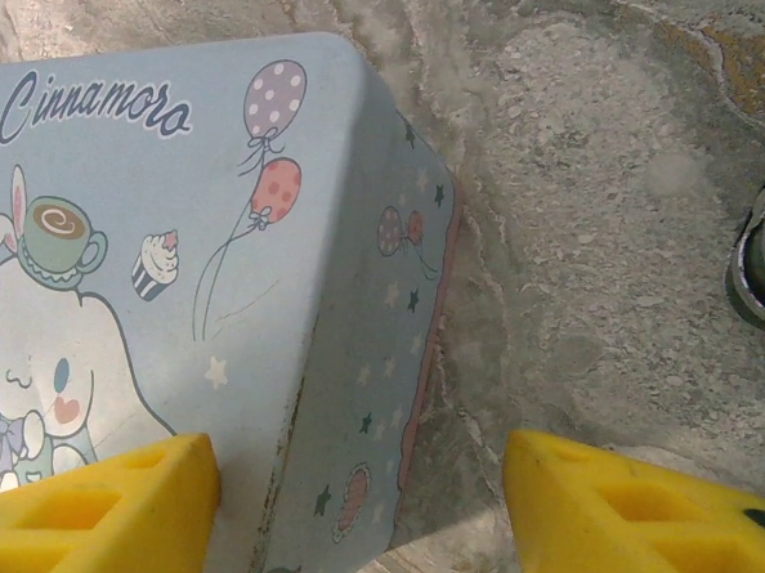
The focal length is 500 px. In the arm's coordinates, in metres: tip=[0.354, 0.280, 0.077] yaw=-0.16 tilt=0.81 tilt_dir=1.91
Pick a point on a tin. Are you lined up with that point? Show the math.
Tin: pixel (137, 282)
Spot straight below the gripper: (457, 434)
Gap right in the picture ≈ -0.049 m
Gap up in the picture ≈ 0.037 m
Picture right, in the arm's axes = (cos(yaw), sin(yaw)) = (cos(-0.16), sin(-0.16)) = (0.987, -0.159)
Picture up, in the arm's axes = (-sin(yaw), cos(yaw)) = (0.159, 0.987)
Move = gap right * picture right + gap up * picture up = -0.049 * (0.987, -0.159) + 0.037 * (0.159, 0.987) = (-0.042, 0.044) m
New position = tip + move = (0.354, 0.280) + (-0.042, 0.044) = (0.312, 0.324) m
Distance to move = sqrt((-0.042)^2 + 0.044^2) = 0.061 m
Lined up (within 0.02 m)? 0.061 >= 0.02, so no
